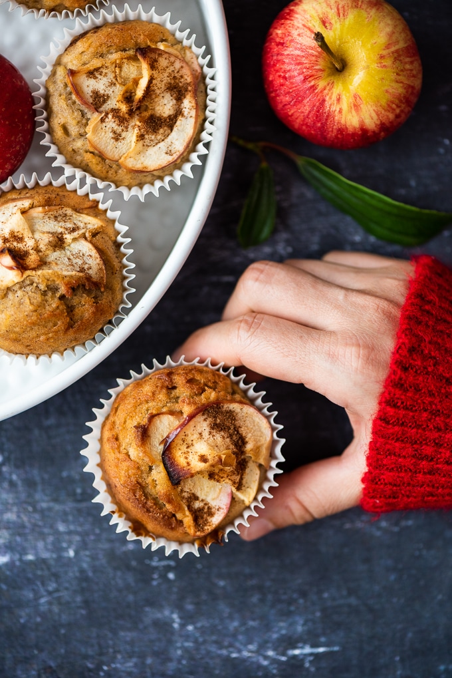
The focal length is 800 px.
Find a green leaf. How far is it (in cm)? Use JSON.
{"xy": [258, 209], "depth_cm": 33.3}
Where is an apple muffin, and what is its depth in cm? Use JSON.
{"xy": [183, 453], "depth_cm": 27.6}
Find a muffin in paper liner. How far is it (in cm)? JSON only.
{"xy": [102, 485], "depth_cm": 29.6}
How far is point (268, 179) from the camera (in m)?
0.33
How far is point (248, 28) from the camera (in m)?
0.33
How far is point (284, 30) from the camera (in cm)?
30.3
